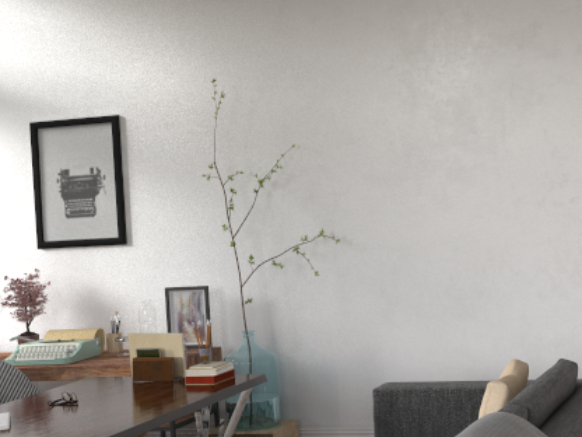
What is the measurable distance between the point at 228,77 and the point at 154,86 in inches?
20.1

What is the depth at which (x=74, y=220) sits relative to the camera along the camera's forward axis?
811cm

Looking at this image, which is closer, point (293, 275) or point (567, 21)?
point (567, 21)

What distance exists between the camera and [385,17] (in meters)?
7.25

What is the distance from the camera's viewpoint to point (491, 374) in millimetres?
7097

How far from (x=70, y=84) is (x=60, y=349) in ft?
5.73

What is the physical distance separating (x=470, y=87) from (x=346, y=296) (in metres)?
1.45

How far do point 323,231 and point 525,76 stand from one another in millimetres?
1491

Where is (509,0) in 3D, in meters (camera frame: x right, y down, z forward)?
(1.25, -1.24, 6.95)

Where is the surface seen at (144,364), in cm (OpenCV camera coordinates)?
(-72, 72, 632)

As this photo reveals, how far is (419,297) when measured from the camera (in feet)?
23.8

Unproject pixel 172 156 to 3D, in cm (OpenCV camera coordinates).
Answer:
(-73, -39, 784)

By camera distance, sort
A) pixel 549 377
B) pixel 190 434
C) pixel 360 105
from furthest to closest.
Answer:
pixel 190 434 → pixel 360 105 → pixel 549 377

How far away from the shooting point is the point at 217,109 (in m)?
7.50

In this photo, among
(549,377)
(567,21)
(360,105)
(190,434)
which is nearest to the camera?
(549,377)

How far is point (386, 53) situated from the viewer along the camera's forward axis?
7.26 m

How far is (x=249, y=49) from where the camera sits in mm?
7603

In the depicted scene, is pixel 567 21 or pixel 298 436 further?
pixel 298 436

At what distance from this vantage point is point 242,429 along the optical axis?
23.8 ft

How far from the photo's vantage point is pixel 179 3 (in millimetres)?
7775

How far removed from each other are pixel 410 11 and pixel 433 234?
1.31 m

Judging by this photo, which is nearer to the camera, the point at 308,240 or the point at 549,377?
the point at 549,377

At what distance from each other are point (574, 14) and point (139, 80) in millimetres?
2771
